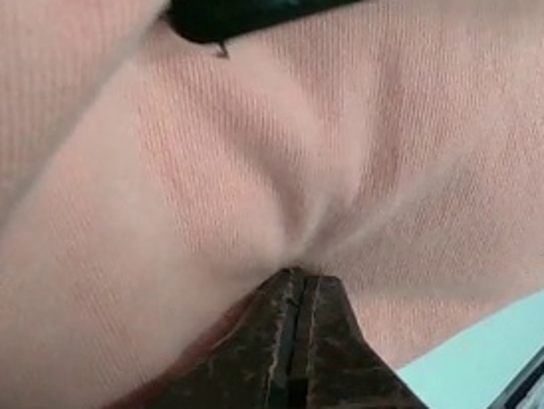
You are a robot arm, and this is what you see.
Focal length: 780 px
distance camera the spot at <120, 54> 8.3 centimeters
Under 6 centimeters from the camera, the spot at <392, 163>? nope
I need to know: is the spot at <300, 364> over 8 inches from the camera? nope
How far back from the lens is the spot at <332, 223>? 13.5 centimeters
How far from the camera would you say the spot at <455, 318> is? 17.1 centimeters
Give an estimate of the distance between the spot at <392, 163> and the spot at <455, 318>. 5.4 centimeters
